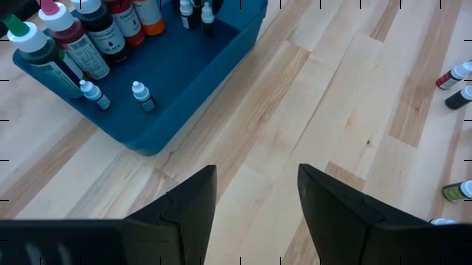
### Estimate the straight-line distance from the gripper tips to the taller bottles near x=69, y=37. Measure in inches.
Something like 10.7 inches.

